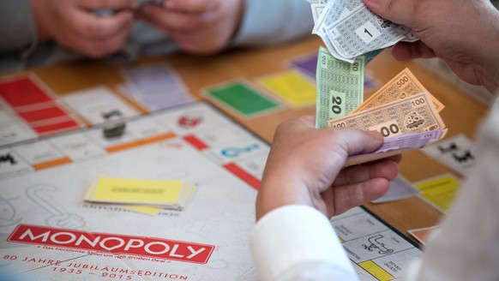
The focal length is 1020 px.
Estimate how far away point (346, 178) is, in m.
0.79
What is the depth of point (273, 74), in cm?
111.2
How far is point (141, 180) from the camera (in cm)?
88.2
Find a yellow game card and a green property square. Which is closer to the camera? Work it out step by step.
Yellow game card: pixel (135, 191), depth: about 86.5 cm
Green property square: pixel (242, 98), depth: about 105.1 cm
Compare the depths: 86.5 < 105.1
Closer to the camera: yellow game card
